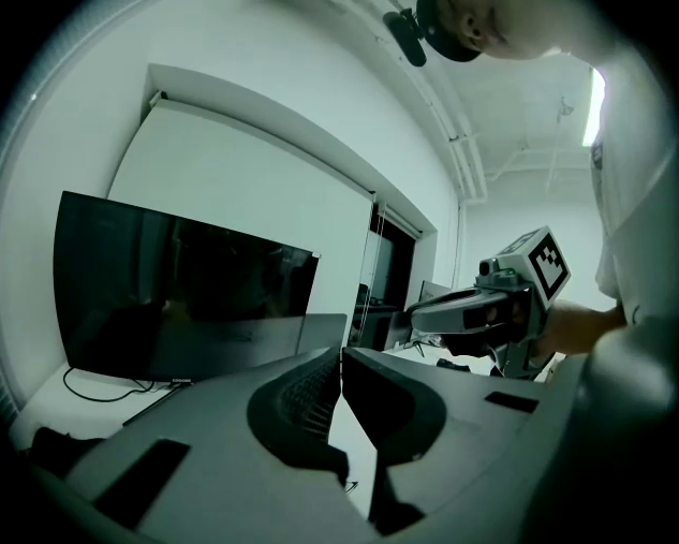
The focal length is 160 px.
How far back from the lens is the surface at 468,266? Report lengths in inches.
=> 92.1 inches
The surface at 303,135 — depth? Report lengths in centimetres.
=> 65.4 centimetres
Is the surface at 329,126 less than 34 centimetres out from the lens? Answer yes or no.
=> no
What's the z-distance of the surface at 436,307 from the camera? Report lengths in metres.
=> 0.156 metres
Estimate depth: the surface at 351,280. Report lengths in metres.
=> 1.027 metres
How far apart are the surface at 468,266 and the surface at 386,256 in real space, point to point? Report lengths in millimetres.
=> 1902 millimetres
